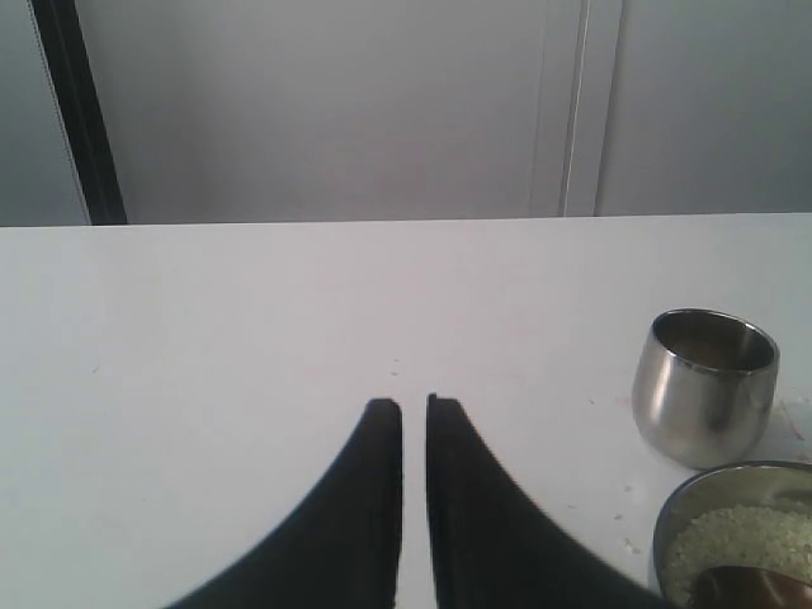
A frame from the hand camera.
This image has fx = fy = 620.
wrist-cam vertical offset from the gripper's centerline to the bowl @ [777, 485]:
Down: 5.8 inches
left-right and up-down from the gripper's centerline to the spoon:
Right: 6.0 inches / down: 7.1 inches
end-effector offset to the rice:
Right: 6.8 inches / down: 6.7 inches / forward: 6.2 inches
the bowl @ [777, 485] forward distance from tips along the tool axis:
6.8 inches
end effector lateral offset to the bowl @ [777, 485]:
Right: 7.7 inches
